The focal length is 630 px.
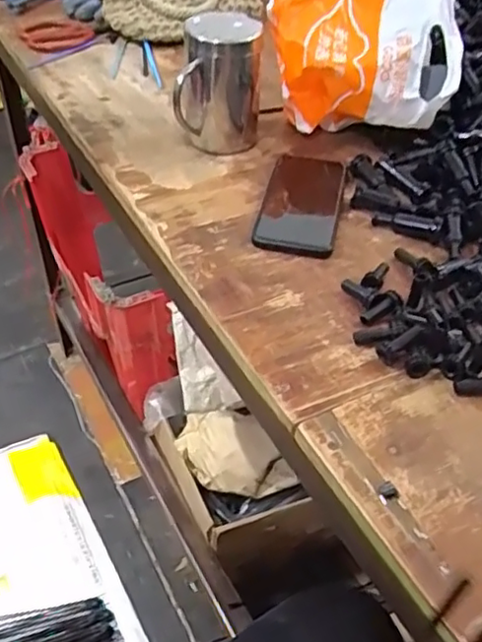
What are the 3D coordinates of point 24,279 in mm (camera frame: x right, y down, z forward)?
(-526, -100, 1554)

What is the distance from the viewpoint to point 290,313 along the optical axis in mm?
516

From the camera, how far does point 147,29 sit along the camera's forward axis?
33.74 inches

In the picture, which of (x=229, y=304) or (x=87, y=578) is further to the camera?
(x=87, y=578)

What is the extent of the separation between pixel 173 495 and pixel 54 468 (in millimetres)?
318

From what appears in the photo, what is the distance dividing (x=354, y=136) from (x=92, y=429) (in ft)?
2.837

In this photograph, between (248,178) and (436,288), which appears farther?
(248,178)

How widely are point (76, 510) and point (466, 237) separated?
0.871 m

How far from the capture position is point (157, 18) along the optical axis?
858mm

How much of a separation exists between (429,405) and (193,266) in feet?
0.759

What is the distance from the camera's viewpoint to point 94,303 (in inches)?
38.06

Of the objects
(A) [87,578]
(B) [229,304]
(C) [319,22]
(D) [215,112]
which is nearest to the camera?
(B) [229,304]

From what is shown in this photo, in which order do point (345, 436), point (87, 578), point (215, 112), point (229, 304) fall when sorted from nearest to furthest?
point (345, 436), point (229, 304), point (215, 112), point (87, 578)

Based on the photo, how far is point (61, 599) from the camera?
3.447 ft

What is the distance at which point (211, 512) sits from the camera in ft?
3.207

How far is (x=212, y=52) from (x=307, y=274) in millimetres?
252

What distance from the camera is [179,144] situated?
27.84 inches

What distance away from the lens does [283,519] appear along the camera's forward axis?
943mm

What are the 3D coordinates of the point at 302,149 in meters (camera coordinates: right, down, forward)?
(0.069, -0.192, 0.722)

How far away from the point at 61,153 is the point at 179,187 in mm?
523

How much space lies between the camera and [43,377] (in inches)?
53.21

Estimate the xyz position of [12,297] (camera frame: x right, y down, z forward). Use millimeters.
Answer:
(-560, -55, 1567)

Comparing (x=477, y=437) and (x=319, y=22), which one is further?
(x=319, y=22)
